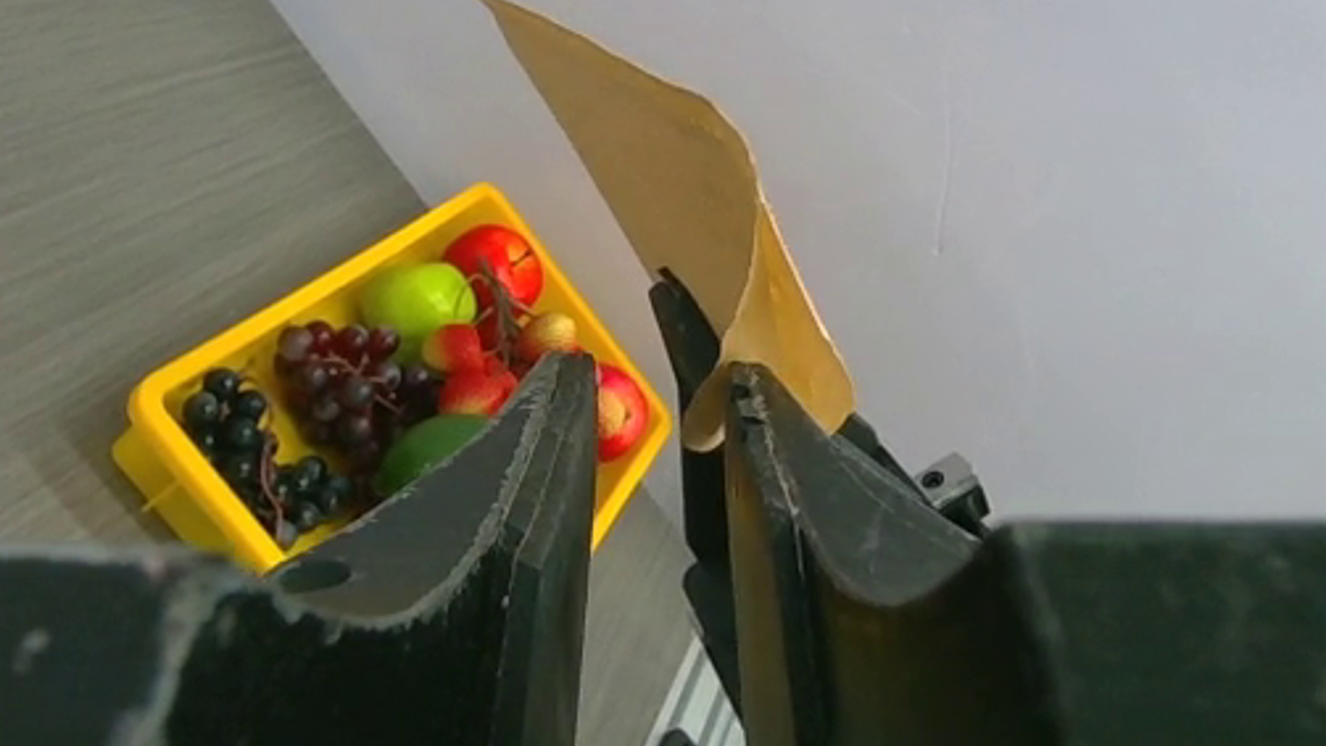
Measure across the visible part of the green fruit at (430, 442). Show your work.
Physical size ~ 6.3 cm
Opposite edges: (375, 484), (466, 416)
Apparent size = sqrt((466 - 375)**2 + (484 - 416)**2) = 114 px
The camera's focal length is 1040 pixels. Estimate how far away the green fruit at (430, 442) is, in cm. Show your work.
Depth = focal length * physical size / apparent size = 1040 * 6.3 / 114 = 57.5 cm
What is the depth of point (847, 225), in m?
0.792
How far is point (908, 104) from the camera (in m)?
0.750
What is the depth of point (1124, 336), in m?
0.759
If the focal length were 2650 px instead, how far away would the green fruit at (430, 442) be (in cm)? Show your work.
Depth = focal length * physical size / apparent size = 2650 * 6.3 / 114 = 146.4 cm
